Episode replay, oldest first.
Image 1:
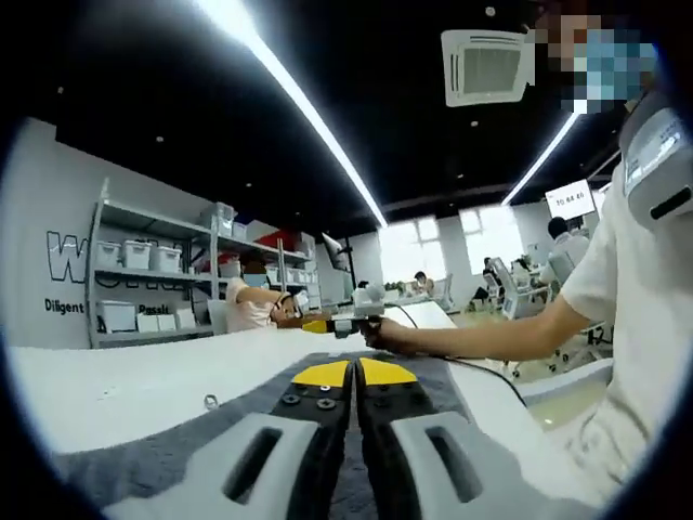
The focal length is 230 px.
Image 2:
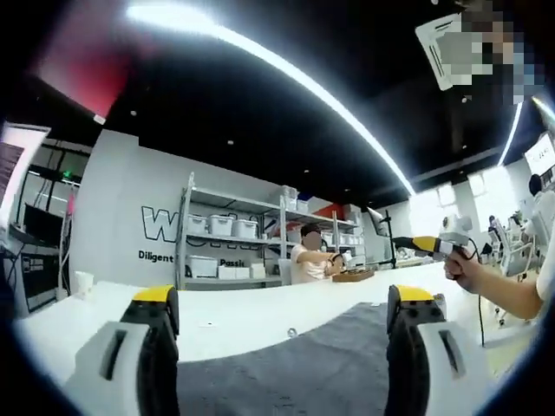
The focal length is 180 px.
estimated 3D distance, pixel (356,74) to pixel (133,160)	11.0 ft.
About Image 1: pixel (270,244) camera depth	15.4 ft.
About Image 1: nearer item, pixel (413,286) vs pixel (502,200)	Pixel (413,286).
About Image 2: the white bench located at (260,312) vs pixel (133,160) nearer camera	The white bench located at (260,312).
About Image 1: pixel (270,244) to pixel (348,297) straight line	10.0 ft.
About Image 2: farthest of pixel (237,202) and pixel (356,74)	Pixel (237,202).
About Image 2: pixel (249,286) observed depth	9.5 ft.
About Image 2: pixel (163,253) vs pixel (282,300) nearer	Pixel (282,300).
